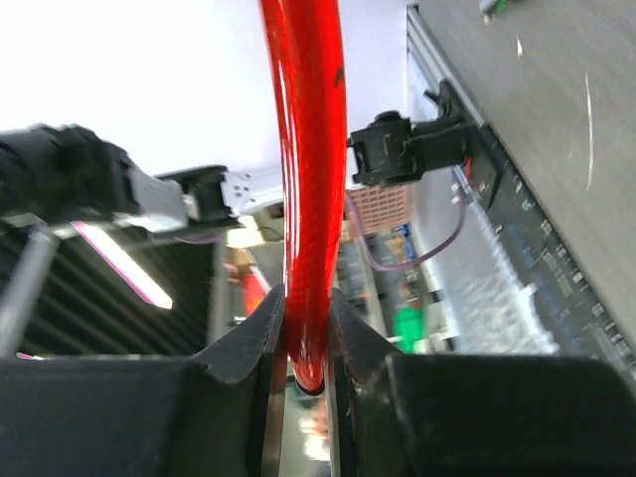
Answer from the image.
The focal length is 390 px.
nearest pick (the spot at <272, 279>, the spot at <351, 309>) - the spot at <351, 309>
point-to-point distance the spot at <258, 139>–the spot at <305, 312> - 80.4 centimetres
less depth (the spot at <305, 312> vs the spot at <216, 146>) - the spot at <305, 312>
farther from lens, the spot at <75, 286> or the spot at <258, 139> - the spot at <75, 286>
